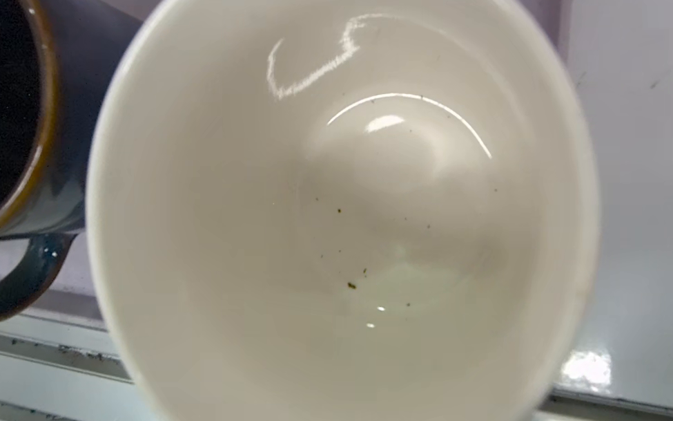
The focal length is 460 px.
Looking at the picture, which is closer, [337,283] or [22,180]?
[22,180]

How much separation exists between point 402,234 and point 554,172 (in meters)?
0.079

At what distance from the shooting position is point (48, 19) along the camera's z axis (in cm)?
9.9

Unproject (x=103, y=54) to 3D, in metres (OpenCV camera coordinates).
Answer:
(-0.055, -0.035, 0.112)

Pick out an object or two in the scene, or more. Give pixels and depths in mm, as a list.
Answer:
- lavender mug (337, 208): 152 mm

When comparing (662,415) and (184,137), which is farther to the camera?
(662,415)

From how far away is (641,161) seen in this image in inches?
5.35

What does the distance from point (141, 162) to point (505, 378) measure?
7.6 cm

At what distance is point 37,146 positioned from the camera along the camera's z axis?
0.324ft

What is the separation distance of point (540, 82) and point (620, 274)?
10.1cm

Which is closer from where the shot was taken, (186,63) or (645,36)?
(186,63)

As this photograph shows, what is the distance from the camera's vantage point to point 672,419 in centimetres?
14.1

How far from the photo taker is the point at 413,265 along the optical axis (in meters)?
0.148

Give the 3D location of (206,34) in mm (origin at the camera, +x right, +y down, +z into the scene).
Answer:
(-24, -31, 89)

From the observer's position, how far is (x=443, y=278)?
0.145 metres

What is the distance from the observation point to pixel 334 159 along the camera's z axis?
15.0 cm

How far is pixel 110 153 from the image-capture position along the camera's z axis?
0.086 m
